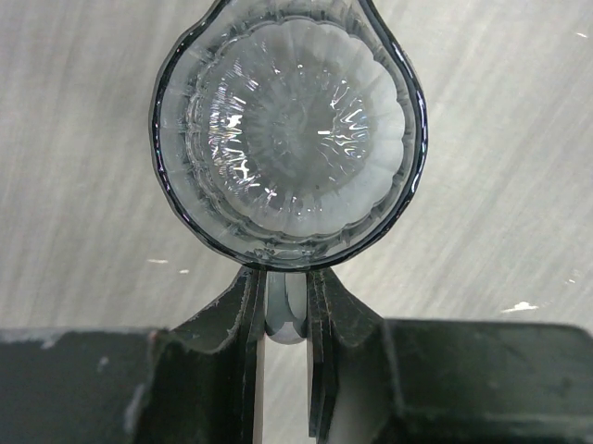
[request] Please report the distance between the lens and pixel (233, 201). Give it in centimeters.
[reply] about 12.1 cm
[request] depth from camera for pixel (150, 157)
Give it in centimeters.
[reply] about 20.9 cm
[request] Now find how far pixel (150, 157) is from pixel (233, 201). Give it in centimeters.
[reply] about 11.3 cm
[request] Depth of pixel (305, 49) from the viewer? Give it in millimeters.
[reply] about 109 mm
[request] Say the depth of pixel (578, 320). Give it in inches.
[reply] about 9.9 in
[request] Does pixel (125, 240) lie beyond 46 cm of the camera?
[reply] no
